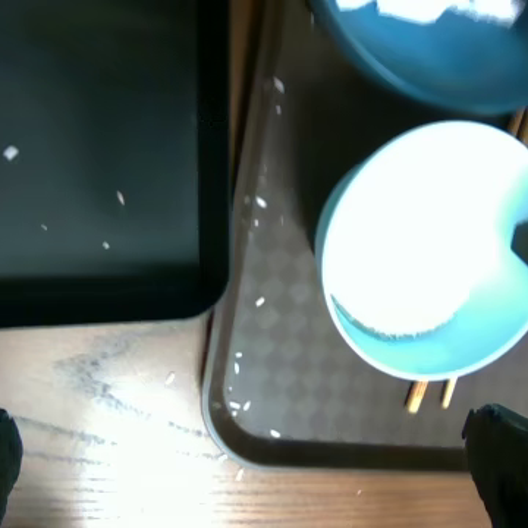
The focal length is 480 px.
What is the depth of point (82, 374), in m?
0.266
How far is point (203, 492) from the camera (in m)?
0.289
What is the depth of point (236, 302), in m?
0.277
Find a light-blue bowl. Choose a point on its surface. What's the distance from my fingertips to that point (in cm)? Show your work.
Where the fingertips would meet: pixel (233, 433), depth: about 9.5 cm
Light-blue bowl: pixel (448, 352), depth: about 25.1 cm
Forward = object depth - fingertip depth = 25.1 - 9.5 = 15.6 cm
Right of the fingertips: about 11.2 cm
Down from the fingertips: about 1.3 cm
Total distance = sqrt(forward^2 + right^2 + down^2) = sqrt(15.6^2 + 11.2^2 + 1.3^2) = 19.2 cm
